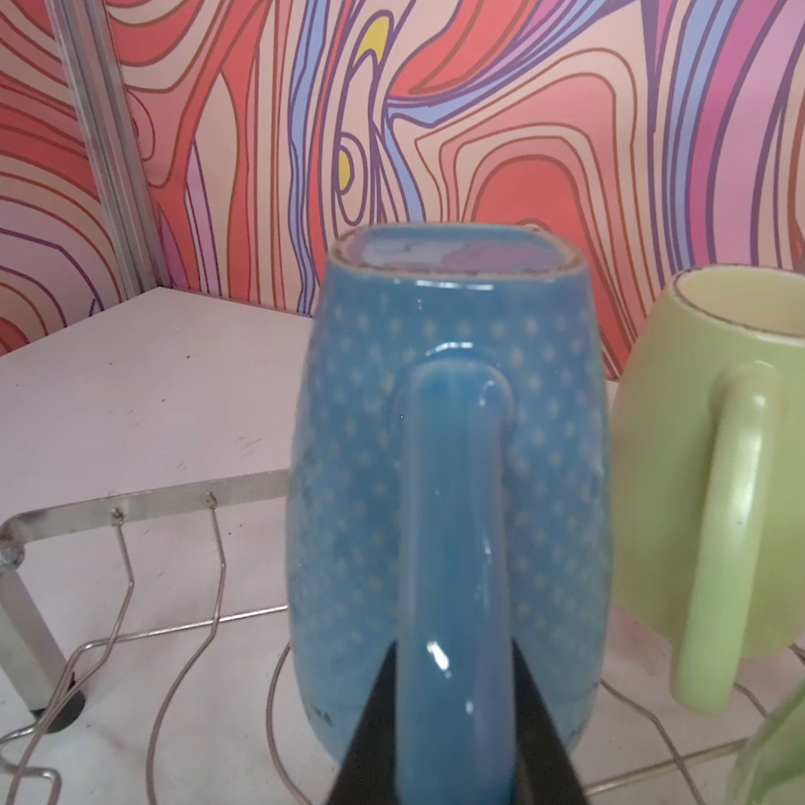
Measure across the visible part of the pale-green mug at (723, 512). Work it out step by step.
Physical span ≈ 12.5 cm
Edge pixels: (676, 700), (784, 271)
Span in the image = √((784 - 676)² + (700 - 271)²) = 442 px
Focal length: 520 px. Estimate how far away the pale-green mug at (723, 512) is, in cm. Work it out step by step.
Distance from the camera = focal length · physical span / span in the image = 520 · 12.5 / 442 = 14.7 cm
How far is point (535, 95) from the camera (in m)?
0.40
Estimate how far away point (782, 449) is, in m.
0.14
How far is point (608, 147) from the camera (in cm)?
39.7
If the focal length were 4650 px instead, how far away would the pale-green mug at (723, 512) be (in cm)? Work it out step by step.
Distance from the camera = focal length · physical span / span in the image = 4650 · 12.5 / 442 = 131.5 cm
